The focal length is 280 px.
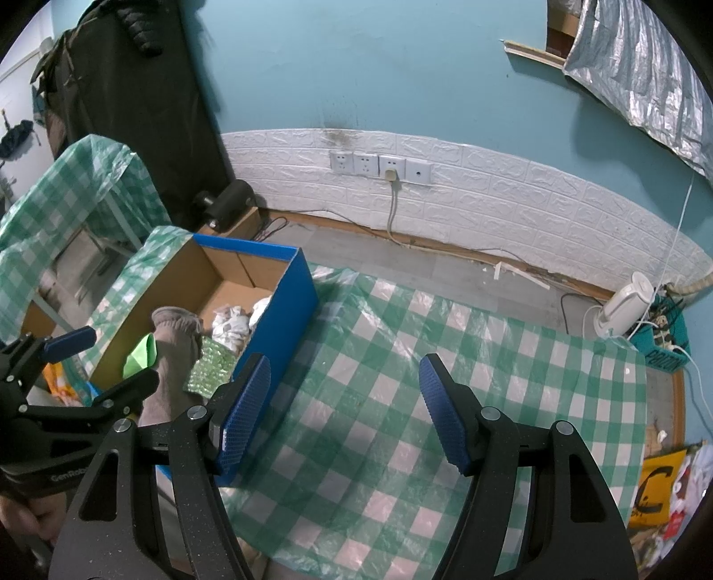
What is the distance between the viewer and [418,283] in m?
0.89

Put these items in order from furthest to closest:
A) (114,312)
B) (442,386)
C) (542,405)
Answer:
(114,312) → (542,405) → (442,386)

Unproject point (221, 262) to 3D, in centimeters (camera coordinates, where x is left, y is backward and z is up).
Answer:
(21.1, -43.8, 4.5)

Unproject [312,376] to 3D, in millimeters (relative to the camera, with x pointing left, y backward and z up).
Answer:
(40, -331, -110)

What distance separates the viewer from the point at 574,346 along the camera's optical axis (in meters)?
0.30

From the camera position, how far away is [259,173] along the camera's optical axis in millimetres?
1023

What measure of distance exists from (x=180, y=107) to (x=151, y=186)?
442 millimetres

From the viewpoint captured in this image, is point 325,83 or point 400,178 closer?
point 325,83

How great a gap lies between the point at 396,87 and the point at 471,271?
2.091ft

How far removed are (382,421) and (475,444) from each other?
0.27m

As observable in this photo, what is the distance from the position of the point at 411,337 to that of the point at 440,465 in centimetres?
17.7

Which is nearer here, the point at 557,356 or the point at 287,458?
the point at 287,458

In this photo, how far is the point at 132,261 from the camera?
0.53 metres

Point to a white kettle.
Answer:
(626, 306)

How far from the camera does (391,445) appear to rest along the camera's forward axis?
28.8cm

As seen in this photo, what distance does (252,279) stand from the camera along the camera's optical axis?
1.459 ft

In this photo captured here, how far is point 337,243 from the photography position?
3.404ft

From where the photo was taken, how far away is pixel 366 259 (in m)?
0.97
